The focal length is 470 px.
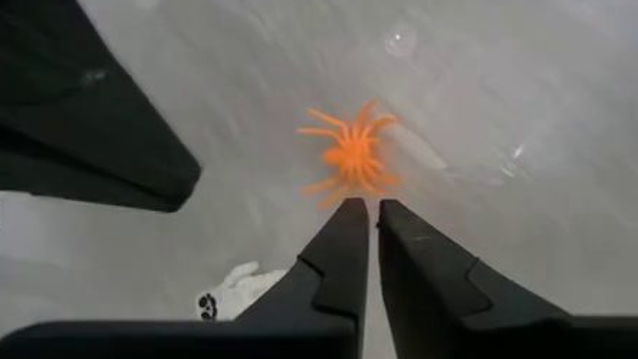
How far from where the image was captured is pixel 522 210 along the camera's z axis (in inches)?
4.62

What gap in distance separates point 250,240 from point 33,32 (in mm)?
90

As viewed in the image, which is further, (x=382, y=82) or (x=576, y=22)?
(x=382, y=82)

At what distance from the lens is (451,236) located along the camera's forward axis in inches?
5.01

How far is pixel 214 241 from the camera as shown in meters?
0.175

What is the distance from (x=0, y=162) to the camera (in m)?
0.119

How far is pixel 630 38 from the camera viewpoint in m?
0.102

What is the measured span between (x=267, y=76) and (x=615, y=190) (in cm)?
10.7

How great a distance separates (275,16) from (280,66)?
17 mm

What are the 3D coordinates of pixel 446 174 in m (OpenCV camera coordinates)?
(0.035, -0.001, 0.127)

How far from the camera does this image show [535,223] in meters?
0.116

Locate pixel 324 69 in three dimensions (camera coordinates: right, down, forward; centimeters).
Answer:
(0.2, -3.5, 14.6)

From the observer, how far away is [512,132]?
0.385 ft

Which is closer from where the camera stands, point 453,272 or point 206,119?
point 453,272

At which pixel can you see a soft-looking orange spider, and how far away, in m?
[351,155], 0.142 m

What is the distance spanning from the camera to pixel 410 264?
0.078 meters

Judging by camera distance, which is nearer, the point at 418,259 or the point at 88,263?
the point at 418,259

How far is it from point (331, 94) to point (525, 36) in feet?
0.191
